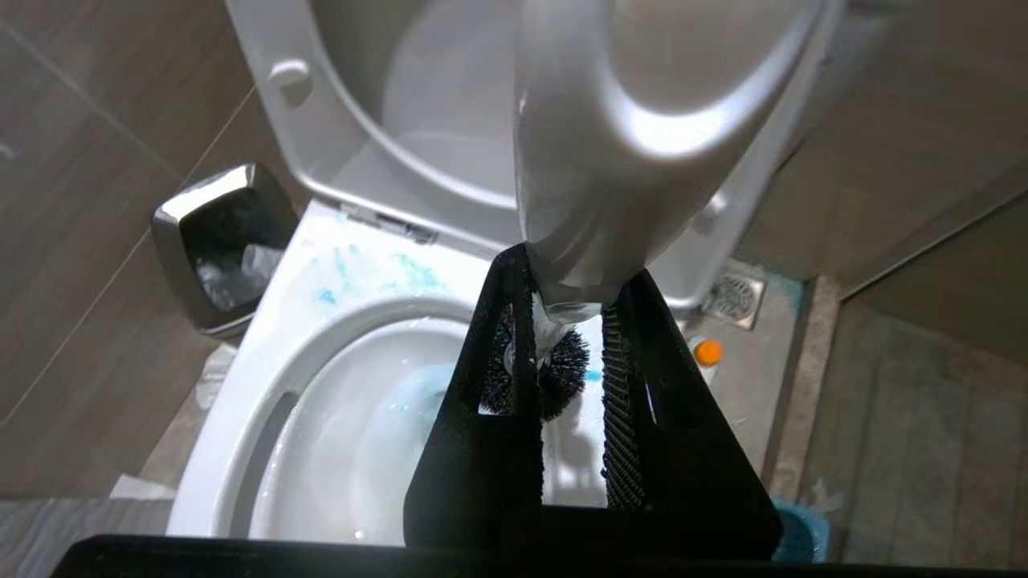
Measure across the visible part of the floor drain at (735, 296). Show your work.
Actual size ≈ 9.8 cm
Endpoints: (727, 321), (743, 274)
Size in the image = √((743 − 727)² + (321 − 274)²) = 50 px
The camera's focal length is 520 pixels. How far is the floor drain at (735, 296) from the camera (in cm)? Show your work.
Depth = focal length × actual size ÷ size in the image = 520 × 9.8 ÷ 50 = 101.9 cm
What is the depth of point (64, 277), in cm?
63.8
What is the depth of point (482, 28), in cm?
33.4
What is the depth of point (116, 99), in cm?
62.1
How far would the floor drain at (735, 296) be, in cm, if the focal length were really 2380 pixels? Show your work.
Depth = focal length × actual size ÷ size in the image = 2380 × 9.8 ÷ 50 = 466.5 cm
